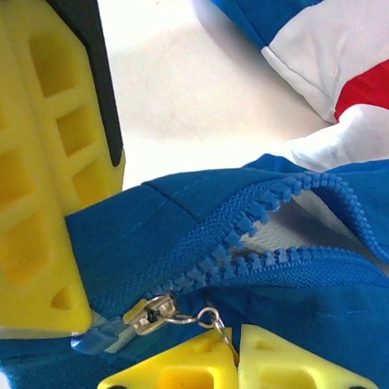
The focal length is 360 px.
Query: Can you see if the metal slider located at (150, 313) is left of the fingertips?
Result: Yes.
